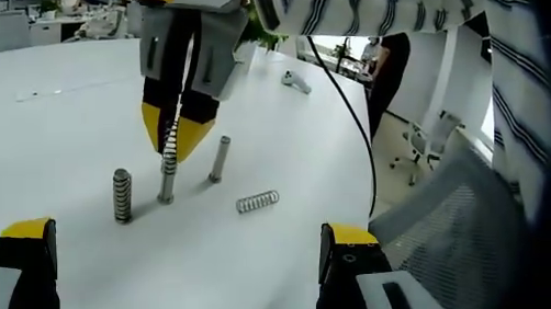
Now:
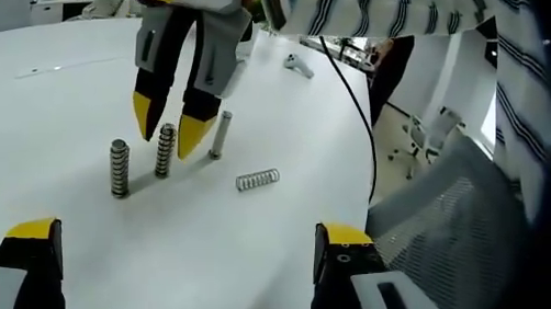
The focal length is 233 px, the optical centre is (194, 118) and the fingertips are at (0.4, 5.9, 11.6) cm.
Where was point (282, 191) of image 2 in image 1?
[282, 211]
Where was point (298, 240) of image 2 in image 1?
[298, 258]
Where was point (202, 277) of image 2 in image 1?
[204, 298]
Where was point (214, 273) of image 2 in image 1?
[216, 294]
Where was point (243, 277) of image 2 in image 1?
[244, 296]
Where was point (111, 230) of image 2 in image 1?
[114, 255]
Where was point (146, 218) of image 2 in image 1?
[149, 243]
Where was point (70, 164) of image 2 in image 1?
[73, 191]
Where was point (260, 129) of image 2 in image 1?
[259, 149]
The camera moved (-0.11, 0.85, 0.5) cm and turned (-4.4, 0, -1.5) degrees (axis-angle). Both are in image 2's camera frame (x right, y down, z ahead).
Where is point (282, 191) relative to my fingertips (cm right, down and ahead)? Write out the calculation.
Match in image 1: (282, 211)
Lens distortion: too large to triangulate
Estimated depth ≈ 23.9 cm
Right of the camera ≈ 9.9 cm
Down from the camera ≈ 8.3 cm
From the fingertips = (right, down, depth) − fingertips = (9.9, 8.3, 23.9) − (0.4, 5.9, 11.6) = (9.5, 2.4, 12.3) cm
Between the fingers? no
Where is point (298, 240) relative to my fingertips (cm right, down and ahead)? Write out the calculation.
Match in image 1: (298, 258)
Lens distortion: too large to triangulate
Estimated depth ≈ 18.2 cm
Right of the camera ≈ 9.8 cm
Down from the camera ≈ 11.6 cm
From the fingertips = (right, down, depth) − fingertips = (9.8, 11.6, 18.2) − (0.4, 5.9, 11.6) = (9.4, 5.7, 6.6) cm
Between the fingers? no
